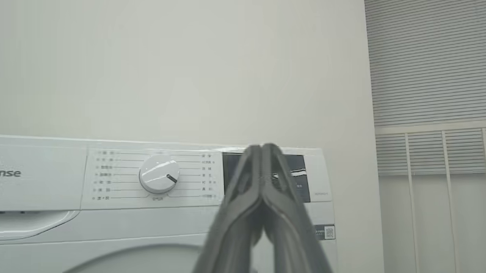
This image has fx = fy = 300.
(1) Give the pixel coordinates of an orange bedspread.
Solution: no orange bedspread in this image
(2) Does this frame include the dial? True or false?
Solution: true
